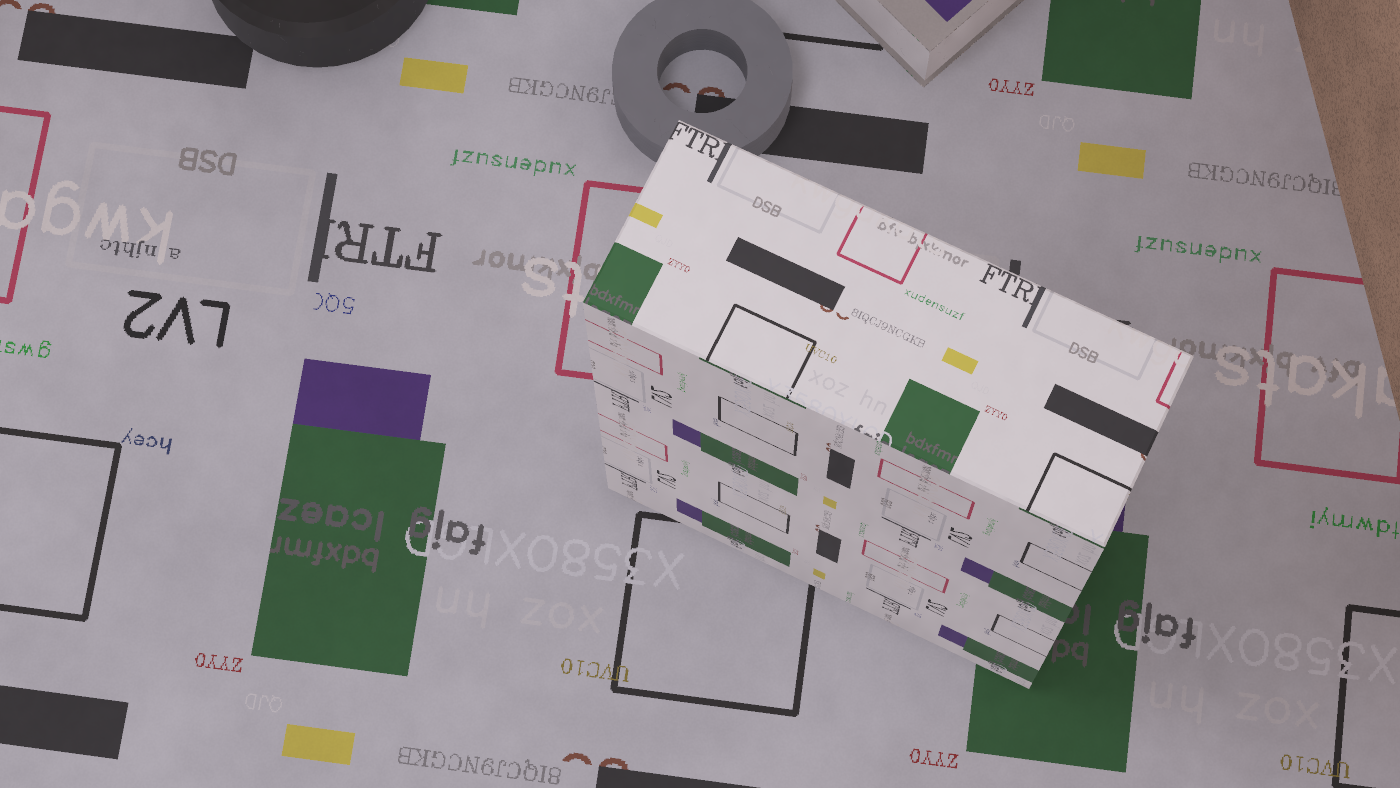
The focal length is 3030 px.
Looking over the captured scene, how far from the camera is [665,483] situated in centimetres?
100.0

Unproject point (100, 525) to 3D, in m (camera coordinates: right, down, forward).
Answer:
(-0.206, 0.045, 1.044)

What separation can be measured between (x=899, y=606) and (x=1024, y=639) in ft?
0.18

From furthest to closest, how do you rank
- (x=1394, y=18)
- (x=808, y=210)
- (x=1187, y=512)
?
(x=1187, y=512)
(x=1394, y=18)
(x=808, y=210)

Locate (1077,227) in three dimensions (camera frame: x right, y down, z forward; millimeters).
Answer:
(134, -59, 1073)

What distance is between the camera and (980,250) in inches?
42.15

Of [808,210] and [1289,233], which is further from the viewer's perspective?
[1289,233]

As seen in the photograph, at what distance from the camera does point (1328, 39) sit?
1054 mm

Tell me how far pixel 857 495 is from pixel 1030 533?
69 millimetres

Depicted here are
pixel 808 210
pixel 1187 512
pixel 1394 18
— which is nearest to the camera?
pixel 808 210

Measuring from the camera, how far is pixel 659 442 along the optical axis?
953mm

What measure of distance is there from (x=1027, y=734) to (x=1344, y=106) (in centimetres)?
24.4

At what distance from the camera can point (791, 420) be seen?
0.86 metres

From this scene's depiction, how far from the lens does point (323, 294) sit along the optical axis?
42.02 inches

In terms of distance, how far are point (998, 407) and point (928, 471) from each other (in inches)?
1.03

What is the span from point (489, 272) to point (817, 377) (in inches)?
10.09

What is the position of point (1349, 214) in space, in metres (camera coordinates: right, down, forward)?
(0.229, -0.063, 1.068)

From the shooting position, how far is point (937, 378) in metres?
0.84

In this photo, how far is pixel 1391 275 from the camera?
3.379ft

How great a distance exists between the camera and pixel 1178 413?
1.05 meters

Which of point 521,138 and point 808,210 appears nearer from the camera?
point 808,210

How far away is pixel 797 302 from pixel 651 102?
0.782 feet
